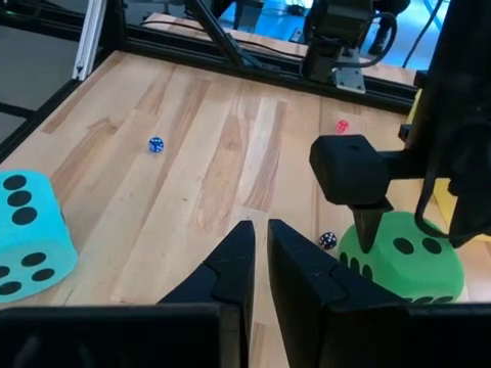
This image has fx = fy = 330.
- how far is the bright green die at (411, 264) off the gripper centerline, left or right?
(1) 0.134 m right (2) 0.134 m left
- 1
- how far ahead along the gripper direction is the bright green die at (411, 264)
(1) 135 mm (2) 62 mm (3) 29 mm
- 1
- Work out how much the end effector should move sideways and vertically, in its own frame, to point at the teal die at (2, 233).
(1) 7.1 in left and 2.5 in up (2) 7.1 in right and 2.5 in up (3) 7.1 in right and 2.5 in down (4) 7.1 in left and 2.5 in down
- 4
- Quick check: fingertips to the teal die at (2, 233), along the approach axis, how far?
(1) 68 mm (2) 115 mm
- 2
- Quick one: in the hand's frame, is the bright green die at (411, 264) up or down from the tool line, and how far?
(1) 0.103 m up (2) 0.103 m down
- 2
